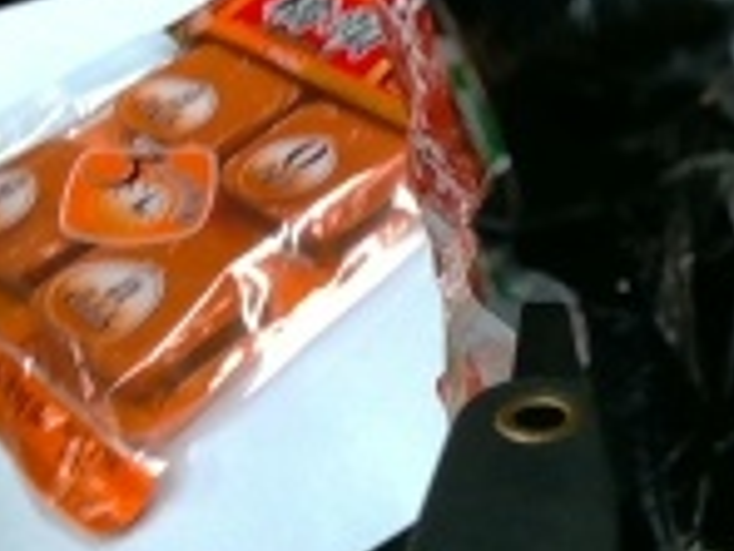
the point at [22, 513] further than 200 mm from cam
yes
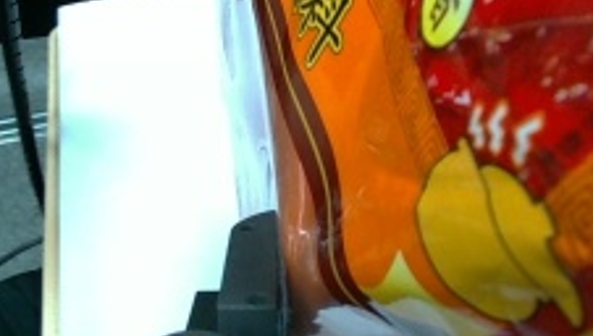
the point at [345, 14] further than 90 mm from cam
no
